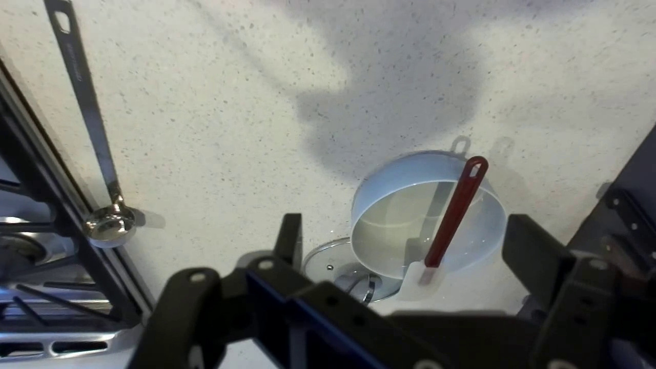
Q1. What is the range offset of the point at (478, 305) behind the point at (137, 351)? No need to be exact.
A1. 59cm.

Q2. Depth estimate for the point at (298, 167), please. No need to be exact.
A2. 43cm.

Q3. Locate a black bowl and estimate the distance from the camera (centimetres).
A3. I can't find the black bowl in this picture.

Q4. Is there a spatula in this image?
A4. Yes.

